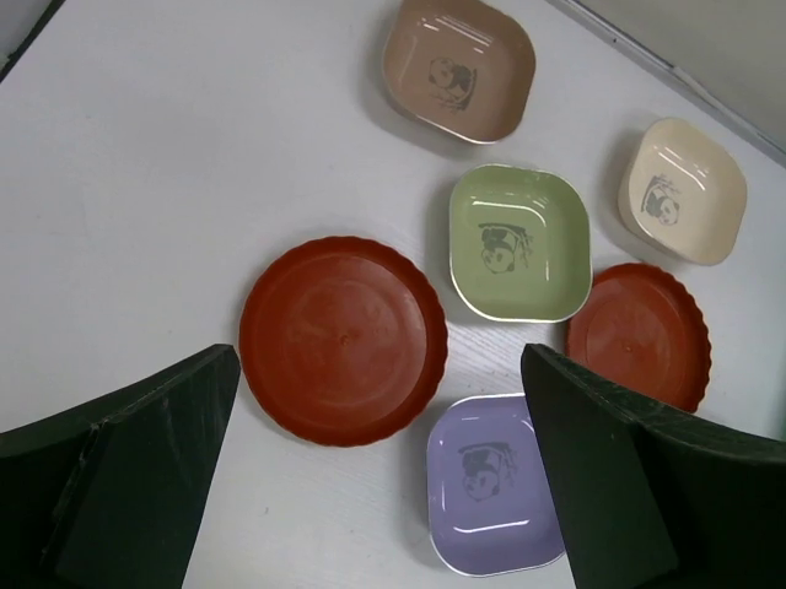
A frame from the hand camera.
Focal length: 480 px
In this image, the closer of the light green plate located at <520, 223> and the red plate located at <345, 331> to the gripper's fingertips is the red plate.
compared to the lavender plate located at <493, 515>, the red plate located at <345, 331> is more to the left in this shot.
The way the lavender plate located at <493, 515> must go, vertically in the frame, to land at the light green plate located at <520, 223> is up.
